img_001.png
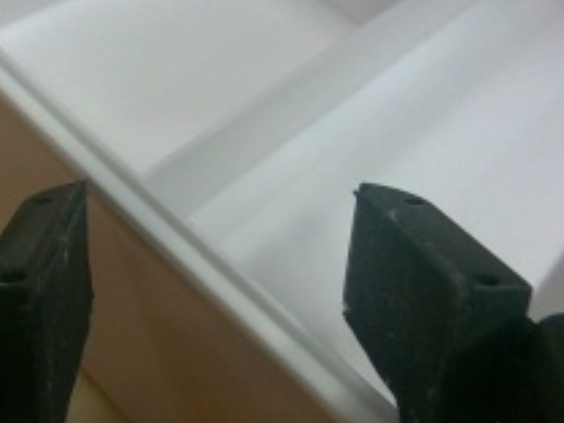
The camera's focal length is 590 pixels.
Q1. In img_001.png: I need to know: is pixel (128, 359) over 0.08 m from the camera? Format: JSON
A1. {"answer": true}

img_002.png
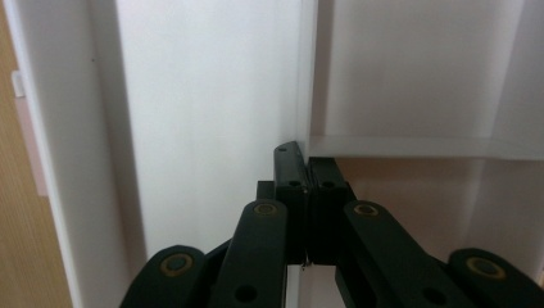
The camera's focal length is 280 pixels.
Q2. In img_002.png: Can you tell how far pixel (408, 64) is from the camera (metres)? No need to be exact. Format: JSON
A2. {"answer_m": 0.17}

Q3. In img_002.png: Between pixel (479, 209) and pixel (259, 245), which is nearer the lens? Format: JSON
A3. {"answer": "pixel (259, 245)"}

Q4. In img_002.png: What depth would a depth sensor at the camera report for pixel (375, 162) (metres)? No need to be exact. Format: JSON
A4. {"answer_m": 0.18}

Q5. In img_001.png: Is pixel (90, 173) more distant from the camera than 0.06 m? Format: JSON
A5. {"answer": true}

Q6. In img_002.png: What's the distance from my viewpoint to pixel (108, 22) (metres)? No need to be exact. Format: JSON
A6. {"answer_m": 0.17}

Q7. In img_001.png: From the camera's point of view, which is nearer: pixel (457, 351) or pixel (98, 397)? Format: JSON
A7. {"answer": "pixel (457, 351)"}

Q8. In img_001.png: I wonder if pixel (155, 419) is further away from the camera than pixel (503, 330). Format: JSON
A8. {"answer": true}

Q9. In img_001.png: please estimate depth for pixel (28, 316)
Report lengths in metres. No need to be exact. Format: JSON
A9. {"answer_m": 0.07}

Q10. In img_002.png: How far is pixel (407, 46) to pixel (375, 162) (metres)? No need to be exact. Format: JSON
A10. {"answer_m": 0.07}

